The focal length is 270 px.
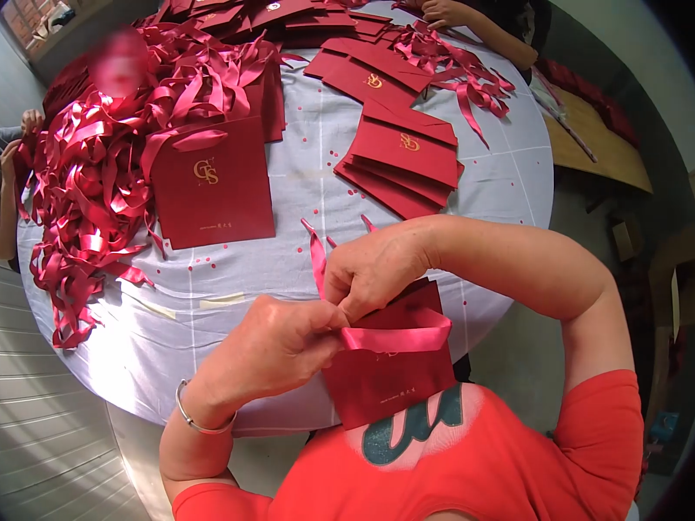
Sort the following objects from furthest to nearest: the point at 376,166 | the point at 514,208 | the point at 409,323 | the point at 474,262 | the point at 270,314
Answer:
the point at 514,208
the point at 376,166
the point at 409,323
the point at 474,262
the point at 270,314

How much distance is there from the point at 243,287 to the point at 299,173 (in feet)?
0.505

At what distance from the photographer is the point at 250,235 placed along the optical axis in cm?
29.3

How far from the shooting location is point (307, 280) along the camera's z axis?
0.962ft

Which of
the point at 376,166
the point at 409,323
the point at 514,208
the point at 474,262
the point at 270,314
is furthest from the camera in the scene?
the point at 514,208

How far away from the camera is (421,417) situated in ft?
0.793

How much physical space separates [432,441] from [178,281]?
1.061 ft

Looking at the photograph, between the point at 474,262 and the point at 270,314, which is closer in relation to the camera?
the point at 270,314

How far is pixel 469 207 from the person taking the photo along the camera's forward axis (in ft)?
1.085

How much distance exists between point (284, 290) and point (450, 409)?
0.718 feet

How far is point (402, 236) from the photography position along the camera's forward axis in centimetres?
19.5

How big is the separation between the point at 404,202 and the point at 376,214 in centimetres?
4.0

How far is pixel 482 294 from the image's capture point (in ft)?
1.027

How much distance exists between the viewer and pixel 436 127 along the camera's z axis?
337 millimetres

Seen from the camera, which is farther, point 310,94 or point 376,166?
point 310,94

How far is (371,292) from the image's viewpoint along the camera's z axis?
0.637ft

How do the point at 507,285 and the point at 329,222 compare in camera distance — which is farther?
the point at 329,222

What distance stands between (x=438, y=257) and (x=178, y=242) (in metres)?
0.291

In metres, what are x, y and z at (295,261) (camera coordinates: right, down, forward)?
(-0.058, 0.001, 0.297)

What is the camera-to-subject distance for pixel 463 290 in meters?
0.311

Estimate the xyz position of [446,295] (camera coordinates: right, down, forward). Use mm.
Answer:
(121, 42, 308)

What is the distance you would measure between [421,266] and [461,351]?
0.537 feet

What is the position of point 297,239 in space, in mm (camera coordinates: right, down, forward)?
(-56, -24, 302)
